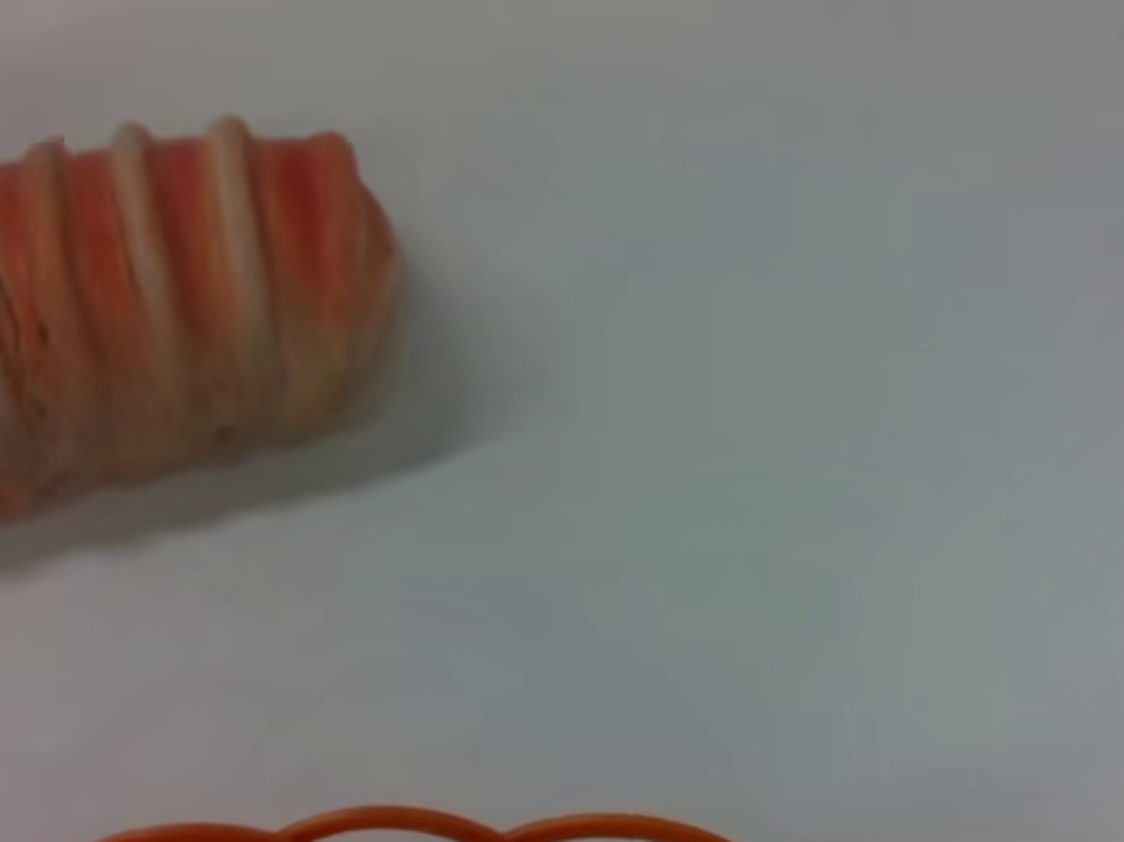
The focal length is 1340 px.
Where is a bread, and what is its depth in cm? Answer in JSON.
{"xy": [134, 289], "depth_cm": 23.0}
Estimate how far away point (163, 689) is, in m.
0.236
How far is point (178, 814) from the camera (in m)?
0.226
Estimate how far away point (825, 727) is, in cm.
24.2
